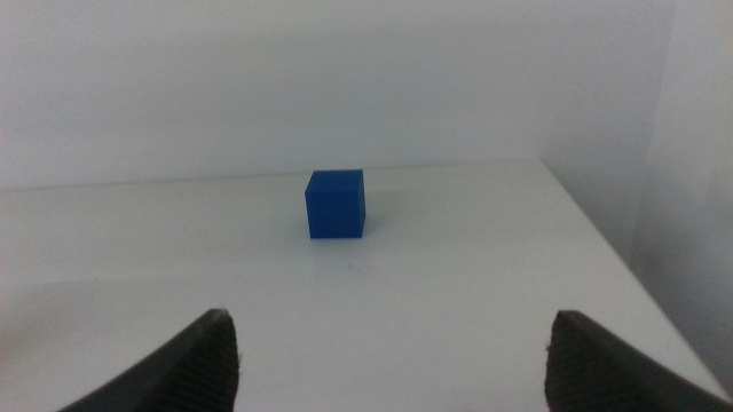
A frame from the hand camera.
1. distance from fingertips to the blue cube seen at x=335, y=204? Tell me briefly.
The fingertips are 36.0 cm from the blue cube seen at x=335, y=204.
